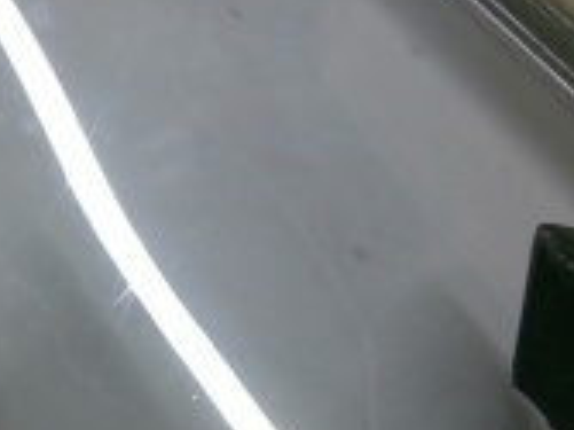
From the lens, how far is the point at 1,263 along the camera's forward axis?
110mm

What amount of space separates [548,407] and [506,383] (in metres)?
0.020

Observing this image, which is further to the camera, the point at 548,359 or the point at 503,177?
the point at 503,177

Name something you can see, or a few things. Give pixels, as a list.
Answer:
- clear tray [173, 125]

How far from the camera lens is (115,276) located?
0.365 ft

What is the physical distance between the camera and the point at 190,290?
112 millimetres

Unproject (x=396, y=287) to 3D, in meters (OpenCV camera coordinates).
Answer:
(0.016, 0.011, 0.117)

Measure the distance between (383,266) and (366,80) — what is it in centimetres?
3.7

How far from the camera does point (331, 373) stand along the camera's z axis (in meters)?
0.109

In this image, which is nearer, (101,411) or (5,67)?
(101,411)

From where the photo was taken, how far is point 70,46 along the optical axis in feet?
0.435

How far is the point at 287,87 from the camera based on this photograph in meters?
0.134

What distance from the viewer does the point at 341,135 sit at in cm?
13.0

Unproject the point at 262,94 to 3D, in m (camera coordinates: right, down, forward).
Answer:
(-0.005, -0.021, 0.132)

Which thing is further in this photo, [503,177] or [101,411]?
[503,177]

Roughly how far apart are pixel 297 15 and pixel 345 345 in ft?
0.214

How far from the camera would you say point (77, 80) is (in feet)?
0.423

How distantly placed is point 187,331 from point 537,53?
0.084 meters
